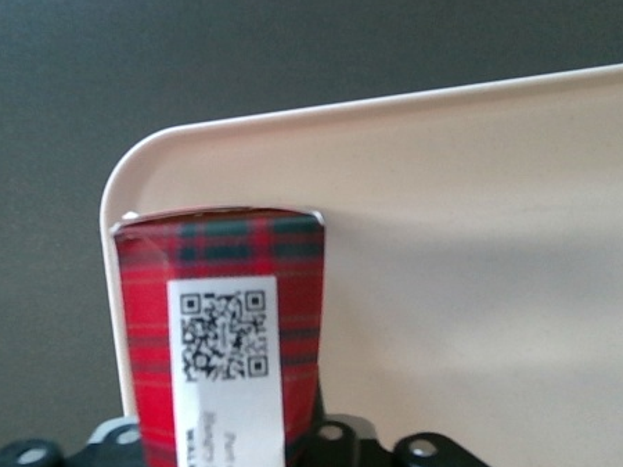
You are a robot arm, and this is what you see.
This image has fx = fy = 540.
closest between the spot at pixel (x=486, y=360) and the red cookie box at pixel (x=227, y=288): The red cookie box at pixel (x=227, y=288)
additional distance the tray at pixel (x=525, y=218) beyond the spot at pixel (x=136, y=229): 11.4 cm
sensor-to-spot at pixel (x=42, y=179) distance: 21.1 cm
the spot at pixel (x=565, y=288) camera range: 21.4 cm
